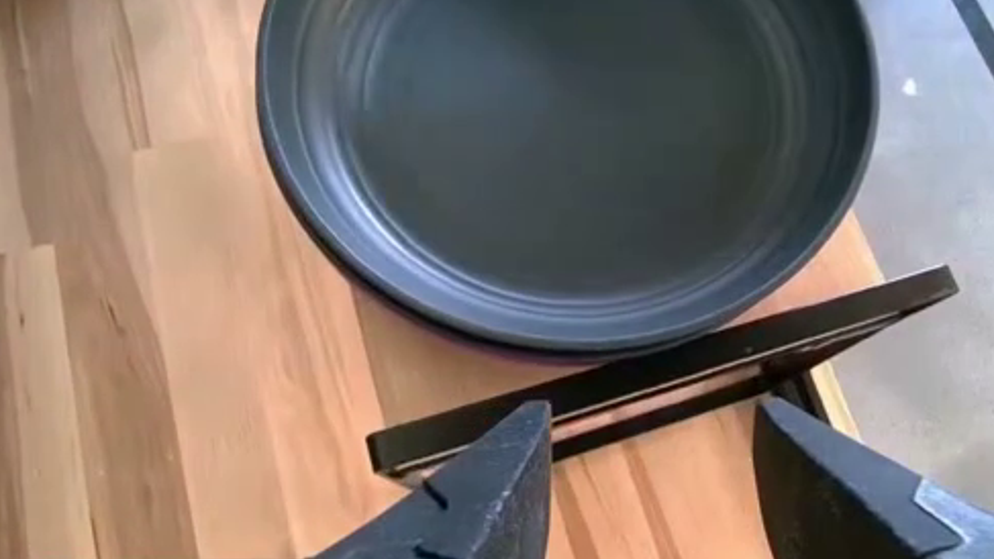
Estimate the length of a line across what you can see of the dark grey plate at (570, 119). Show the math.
True span: about 18.0 cm
Edges: (268, 150), (866, 150)
Span in pixels = 866 - 268 = 598 px
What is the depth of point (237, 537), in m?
0.33
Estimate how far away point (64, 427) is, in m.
0.33
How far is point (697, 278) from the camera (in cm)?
20.0
